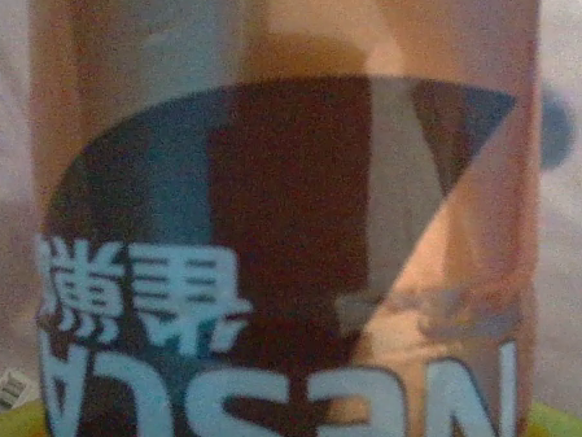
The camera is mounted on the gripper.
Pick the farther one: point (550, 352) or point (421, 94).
Between point (550, 352) and point (421, 94), the greater distance from the camera belongs to point (550, 352).
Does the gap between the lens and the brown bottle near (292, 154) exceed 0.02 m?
yes
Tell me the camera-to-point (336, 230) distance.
Along the camera's viewing axis, point (336, 230) is 0.051 m out.
